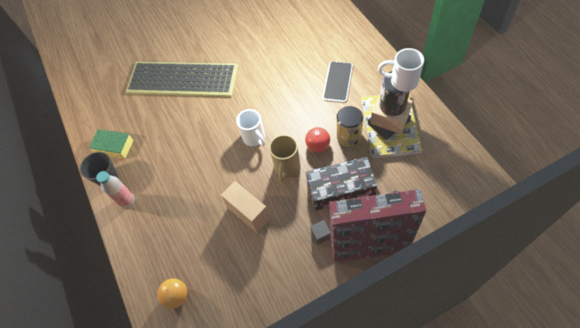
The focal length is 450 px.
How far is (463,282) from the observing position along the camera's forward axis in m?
1.24

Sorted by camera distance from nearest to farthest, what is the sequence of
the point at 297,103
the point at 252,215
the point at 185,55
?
1. the point at 252,215
2. the point at 297,103
3. the point at 185,55

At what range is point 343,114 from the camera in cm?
125.6

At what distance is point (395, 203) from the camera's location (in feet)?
3.08

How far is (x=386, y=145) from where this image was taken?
130.0cm

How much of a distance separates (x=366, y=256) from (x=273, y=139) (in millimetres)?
393

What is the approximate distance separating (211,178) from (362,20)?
758mm

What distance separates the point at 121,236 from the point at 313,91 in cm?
71.5

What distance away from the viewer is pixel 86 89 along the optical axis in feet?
5.04

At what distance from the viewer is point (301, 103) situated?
4.668ft

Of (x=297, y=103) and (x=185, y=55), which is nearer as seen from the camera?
(x=297, y=103)

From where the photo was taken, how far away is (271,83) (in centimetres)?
147.3

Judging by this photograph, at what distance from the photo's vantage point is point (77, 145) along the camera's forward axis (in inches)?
56.15

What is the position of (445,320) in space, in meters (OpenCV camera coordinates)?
(0.657, 0.663, 1.922)

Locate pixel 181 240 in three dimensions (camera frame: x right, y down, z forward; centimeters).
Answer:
(-29.6, 21.0, 124.1)

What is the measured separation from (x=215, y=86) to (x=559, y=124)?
182.5 centimetres

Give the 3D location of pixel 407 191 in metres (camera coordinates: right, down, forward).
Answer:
(0.245, 0.058, 0.950)

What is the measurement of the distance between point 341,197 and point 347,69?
0.47 metres

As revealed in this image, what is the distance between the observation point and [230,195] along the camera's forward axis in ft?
3.92

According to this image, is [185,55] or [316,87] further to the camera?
[185,55]

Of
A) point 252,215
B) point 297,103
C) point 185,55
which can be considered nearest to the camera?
point 252,215

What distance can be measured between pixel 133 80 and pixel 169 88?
0.453 feet
